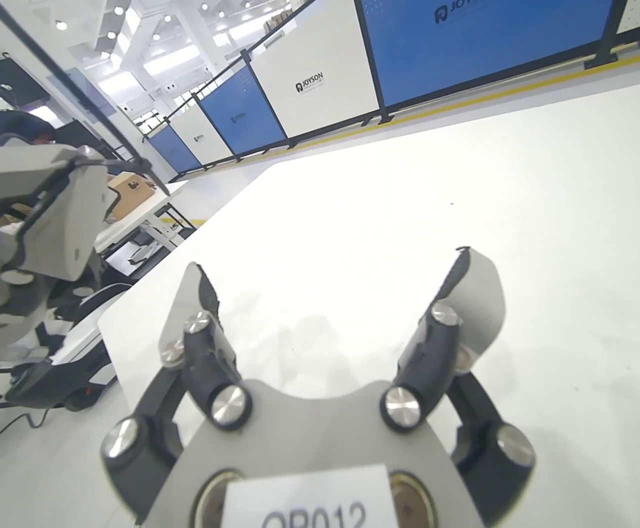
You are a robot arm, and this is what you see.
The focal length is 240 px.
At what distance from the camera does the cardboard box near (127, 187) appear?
approx. 132.4 cm
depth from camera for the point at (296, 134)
approx. 291.9 cm
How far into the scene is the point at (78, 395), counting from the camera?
approx. 124.3 cm
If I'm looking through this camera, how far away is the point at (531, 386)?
approx. 13.6 cm
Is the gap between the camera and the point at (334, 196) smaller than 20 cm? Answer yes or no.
no
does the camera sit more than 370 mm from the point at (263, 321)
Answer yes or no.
no
